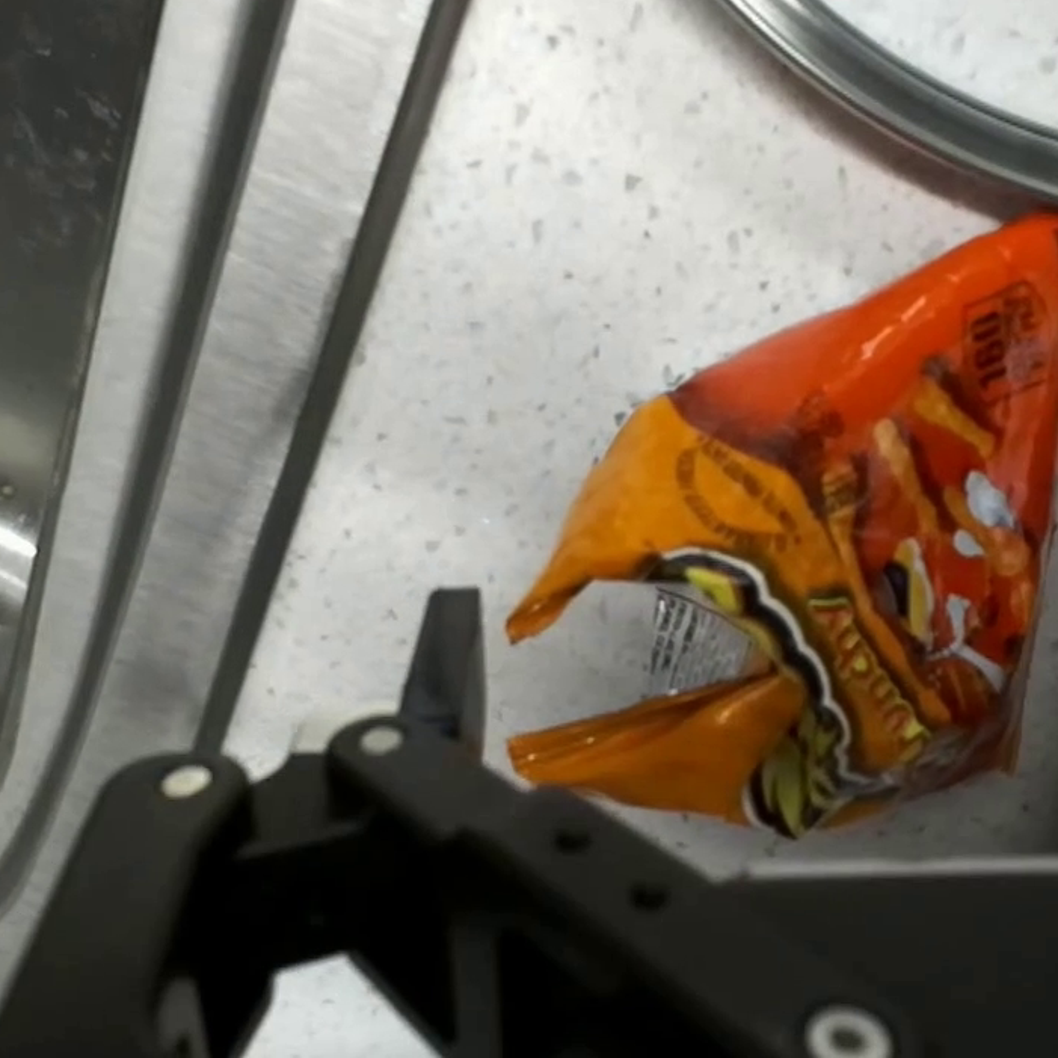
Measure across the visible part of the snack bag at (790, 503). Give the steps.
Physical size: about 7.6 cm
Edge pixels: (592, 469), (1044, 548)
Size in pixels = sqrt((1044 - 592)^2 + (548 - 469)^2) = 459 px
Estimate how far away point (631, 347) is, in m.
0.212
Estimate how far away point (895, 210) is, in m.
0.197
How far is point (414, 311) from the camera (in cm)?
21.3
